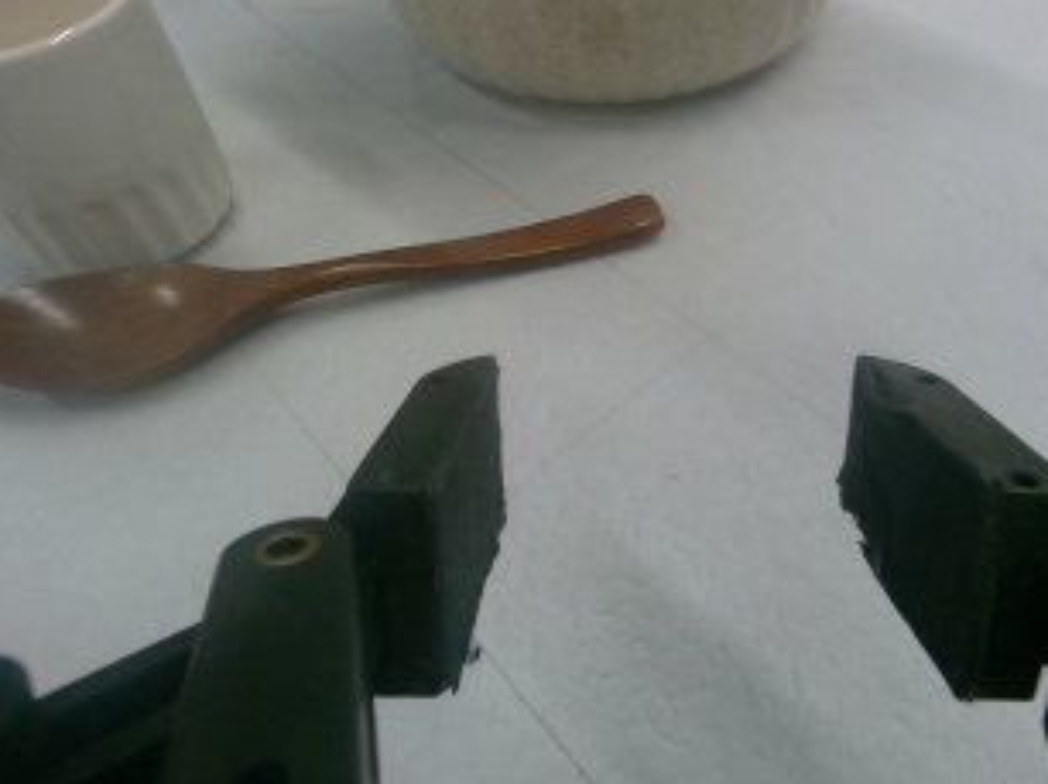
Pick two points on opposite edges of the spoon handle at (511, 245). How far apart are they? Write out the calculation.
Real span: about 10.9 cm
Edges: (276, 293), (663, 215)
Apparent span = sqrt((663 - 276)^2 + (293 - 215)^2) = 395 px
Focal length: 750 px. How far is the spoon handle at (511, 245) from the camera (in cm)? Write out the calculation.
Distance = focal length * real span / apparent span = 750 * 10.9 / 395 = 20.7 cm
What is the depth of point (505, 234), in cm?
21.3
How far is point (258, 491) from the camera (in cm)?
17.0
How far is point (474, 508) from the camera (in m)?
0.085
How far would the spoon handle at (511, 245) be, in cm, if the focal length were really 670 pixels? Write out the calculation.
Distance = focal length * real span / apparent span = 670 * 10.9 / 395 = 18.5 cm
